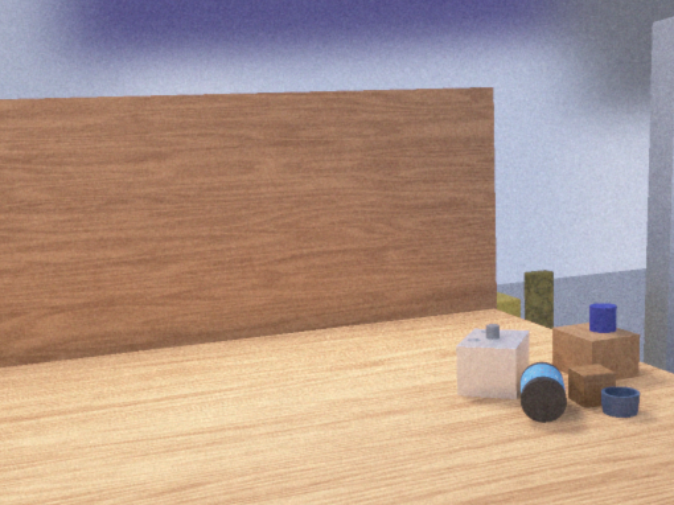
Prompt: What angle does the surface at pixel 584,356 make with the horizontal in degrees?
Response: 90°

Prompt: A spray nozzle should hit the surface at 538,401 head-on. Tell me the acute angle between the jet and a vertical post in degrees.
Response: 90°

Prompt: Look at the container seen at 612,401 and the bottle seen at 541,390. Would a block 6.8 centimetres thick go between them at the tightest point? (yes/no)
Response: No

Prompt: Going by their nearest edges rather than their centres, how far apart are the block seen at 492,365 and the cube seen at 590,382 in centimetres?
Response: 6.7 centimetres

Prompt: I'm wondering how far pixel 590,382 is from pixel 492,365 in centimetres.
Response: 13.2 centimetres

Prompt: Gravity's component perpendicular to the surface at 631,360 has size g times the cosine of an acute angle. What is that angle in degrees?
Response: 90°

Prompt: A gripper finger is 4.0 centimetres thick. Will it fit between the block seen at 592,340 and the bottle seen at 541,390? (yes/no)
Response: Yes

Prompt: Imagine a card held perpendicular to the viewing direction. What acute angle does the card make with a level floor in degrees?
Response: 83°

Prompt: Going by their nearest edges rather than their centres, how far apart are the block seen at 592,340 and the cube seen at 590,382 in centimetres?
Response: 4.8 centimetres

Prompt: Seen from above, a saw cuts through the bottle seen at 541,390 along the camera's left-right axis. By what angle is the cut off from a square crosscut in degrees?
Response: 14°

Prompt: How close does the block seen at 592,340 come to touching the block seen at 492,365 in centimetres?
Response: 5.8 centimetres

